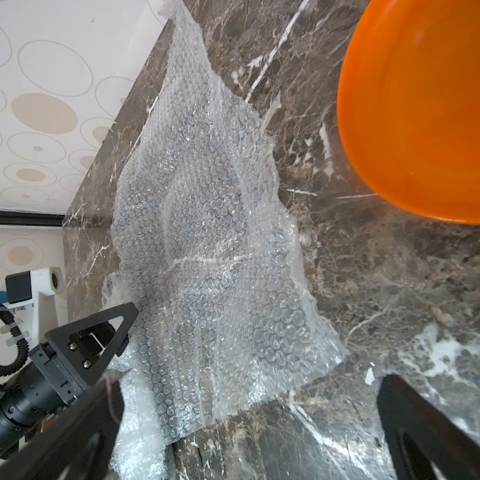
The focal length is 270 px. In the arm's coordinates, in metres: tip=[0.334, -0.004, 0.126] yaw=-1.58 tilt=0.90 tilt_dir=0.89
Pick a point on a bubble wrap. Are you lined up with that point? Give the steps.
Bubble wrap: at (233, 339)
Spot straight below the gripper: (374, 327)
Error right in the image: about -0.141 m
Error up in the image: about -0.038 m
Image right, in the arm's axes = (cos(yaw), sin(yaw)) = (cos(-1.58), sin(-1.58)) = (-0.009, -1.000)
Image up, in the arm's axes = (-sin(yaw), cos(yaw)) = (1.000, -0.009)
Move = error right * image right + error up * image up = -0.141 * (-0.009, -1.000) + (-0.038) * (1.000, -0.009) = (-0.037, 0.141) m
Goal = tip + move = (0.334, -0.004) + (-0.037, 0.141) = (0.297, 0.137) m
Distance to move = sqrt((-0.037)^2 + 0.141^2) = 0.146 m
Lined up (within 0.02 m)? 0.146 >= 0.02, so no
